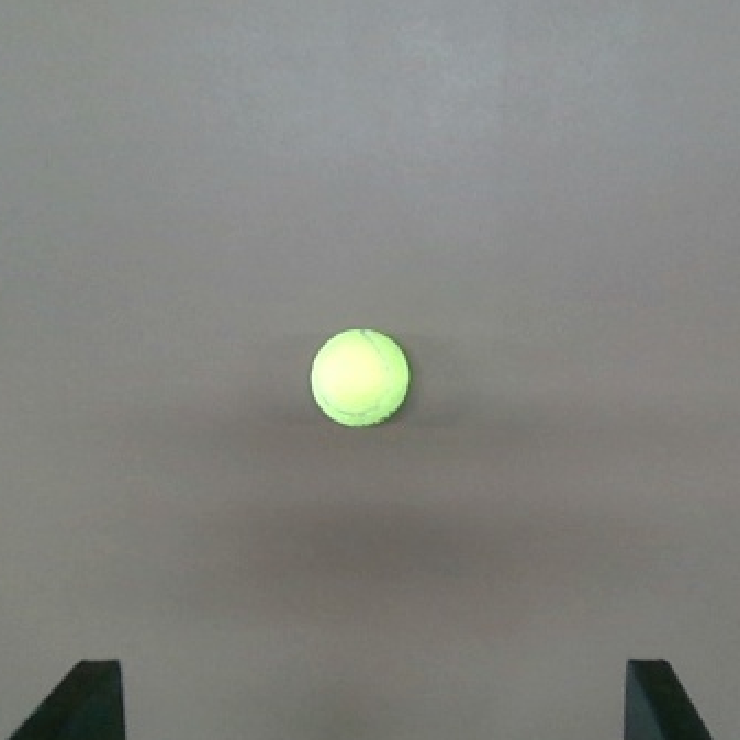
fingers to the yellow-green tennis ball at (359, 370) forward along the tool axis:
15.7 inches.
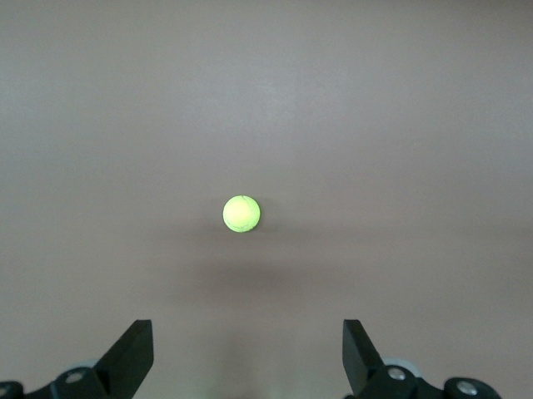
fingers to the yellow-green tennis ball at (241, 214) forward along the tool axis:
15.8 inches.
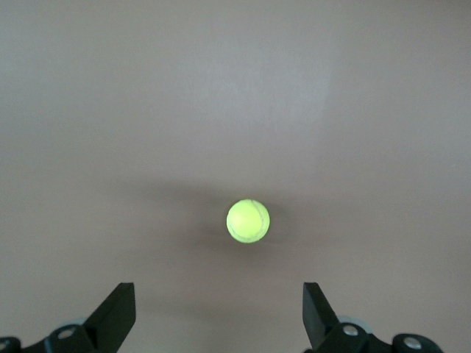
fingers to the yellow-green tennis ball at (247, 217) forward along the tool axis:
10.1 inches.
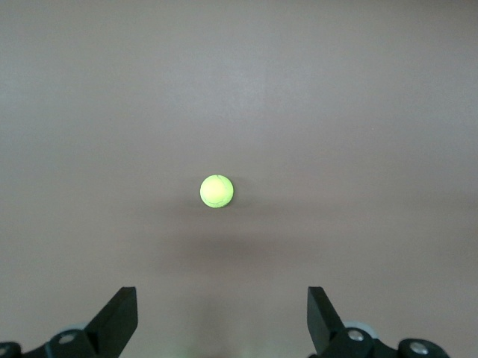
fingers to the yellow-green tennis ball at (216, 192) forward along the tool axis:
15.8 inches.
